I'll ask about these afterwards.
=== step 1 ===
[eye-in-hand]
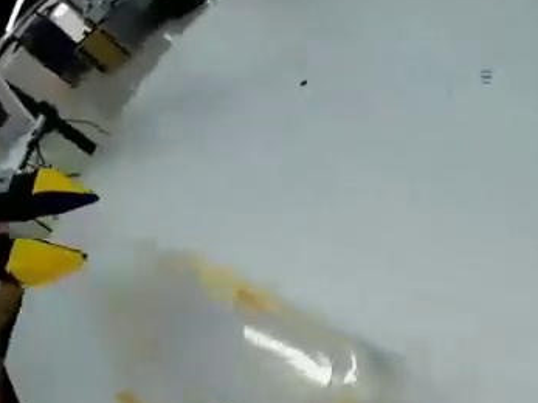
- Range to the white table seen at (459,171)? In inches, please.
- 9.2in
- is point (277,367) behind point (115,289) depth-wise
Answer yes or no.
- no
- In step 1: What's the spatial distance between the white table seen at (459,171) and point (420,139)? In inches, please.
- 1.9in
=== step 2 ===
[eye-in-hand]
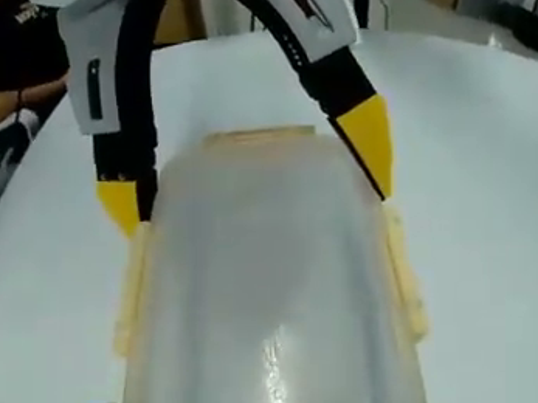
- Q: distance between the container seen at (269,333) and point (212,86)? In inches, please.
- 13.4in
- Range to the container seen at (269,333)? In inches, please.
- 4.2in
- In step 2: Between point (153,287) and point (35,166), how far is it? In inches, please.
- 12.7in
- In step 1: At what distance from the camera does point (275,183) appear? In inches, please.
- 12.6in
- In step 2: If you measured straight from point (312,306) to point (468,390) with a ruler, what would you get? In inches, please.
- 4.8in
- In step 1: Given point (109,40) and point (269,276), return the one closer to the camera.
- point (269,276)
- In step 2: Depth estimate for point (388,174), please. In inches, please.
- 5.4in
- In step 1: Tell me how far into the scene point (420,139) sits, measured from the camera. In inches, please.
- 10.5in
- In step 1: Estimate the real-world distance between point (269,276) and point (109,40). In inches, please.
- 206.4in
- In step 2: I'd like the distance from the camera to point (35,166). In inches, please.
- 12.8in
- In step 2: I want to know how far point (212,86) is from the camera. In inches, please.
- 15.0in
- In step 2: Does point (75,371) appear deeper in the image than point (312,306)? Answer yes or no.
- yes
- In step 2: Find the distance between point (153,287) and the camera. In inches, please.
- 4.9in
